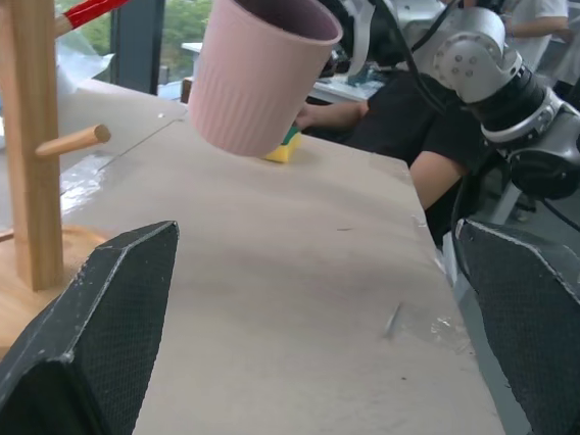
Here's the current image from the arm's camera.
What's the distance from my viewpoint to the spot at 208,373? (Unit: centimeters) That's 23.2 centimeters.
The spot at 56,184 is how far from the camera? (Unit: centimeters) I'd say 21.2 centimeters.
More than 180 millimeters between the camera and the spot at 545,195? Yes
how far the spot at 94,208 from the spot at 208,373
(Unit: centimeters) About 20.3 centimeters, straight-line.
